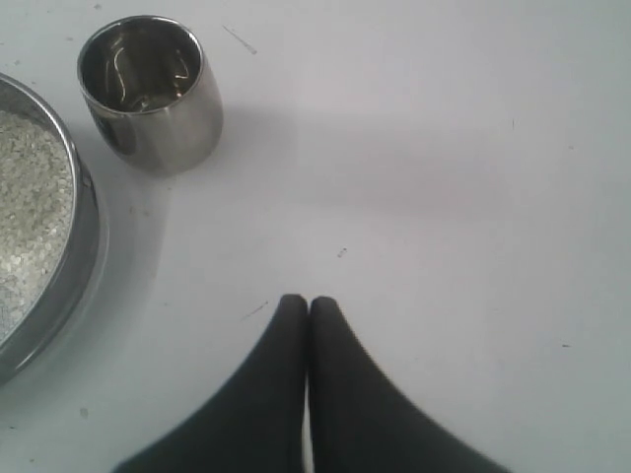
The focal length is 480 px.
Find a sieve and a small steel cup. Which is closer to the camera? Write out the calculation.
Sieve: at (80, 247), depth ≈ 29.2 cm
Small steel cup: at (153, 89), depth ≈ 34.7 cm
Comparison: 29.2 < 34.7
Answer: sieve
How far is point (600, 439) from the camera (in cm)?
27.8
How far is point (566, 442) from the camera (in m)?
0.28
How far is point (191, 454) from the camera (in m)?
0.06
